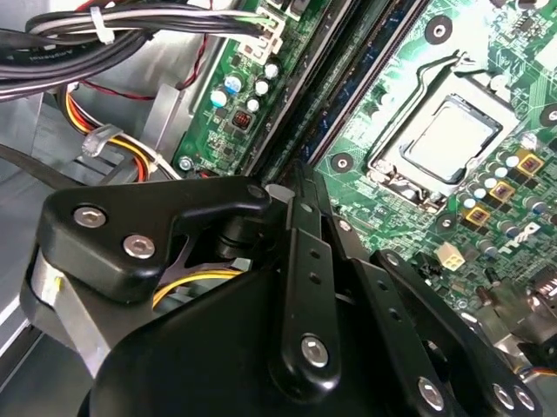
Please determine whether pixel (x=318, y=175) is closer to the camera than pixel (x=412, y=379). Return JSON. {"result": false}
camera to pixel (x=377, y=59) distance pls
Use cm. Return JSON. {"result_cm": 15.6}
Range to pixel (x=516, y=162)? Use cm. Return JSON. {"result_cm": 17.5}
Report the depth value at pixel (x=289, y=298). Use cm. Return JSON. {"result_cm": 7.5}
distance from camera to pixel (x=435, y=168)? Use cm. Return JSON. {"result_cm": 18.1}
